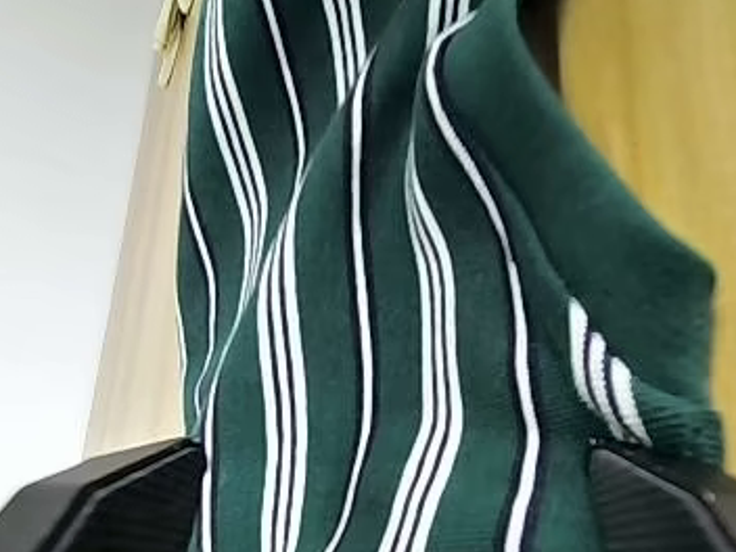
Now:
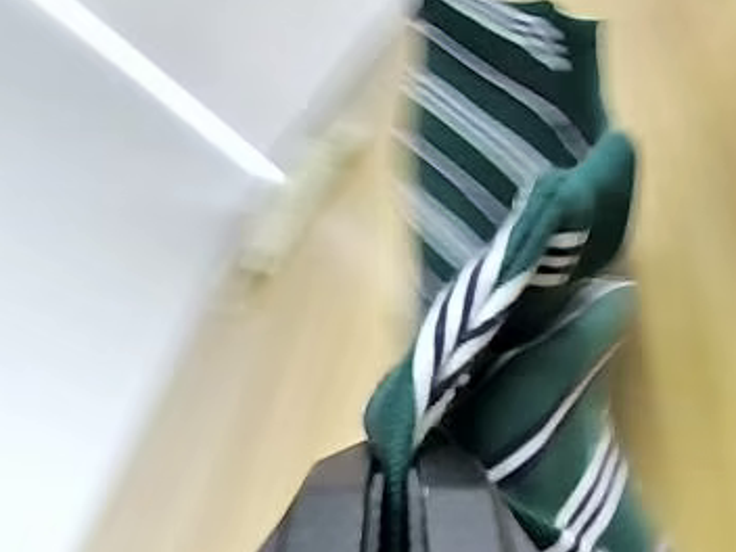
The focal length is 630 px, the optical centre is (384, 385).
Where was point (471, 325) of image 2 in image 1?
moved
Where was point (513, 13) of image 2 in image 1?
moved
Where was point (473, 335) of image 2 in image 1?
moved
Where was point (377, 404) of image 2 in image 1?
moved
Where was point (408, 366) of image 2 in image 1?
moved
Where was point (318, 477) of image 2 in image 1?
on the gripper
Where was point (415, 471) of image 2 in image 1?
on the gripper
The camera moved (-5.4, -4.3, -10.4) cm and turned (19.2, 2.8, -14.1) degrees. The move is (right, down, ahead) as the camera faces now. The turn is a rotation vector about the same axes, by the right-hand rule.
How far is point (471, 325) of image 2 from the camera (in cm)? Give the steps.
In image 1: it moved, so can't triangulate
Depth ≈ 9.3 cm
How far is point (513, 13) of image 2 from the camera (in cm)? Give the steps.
In image 1: it moved, so can't triangulate
Depth ≈ 18.1 cm
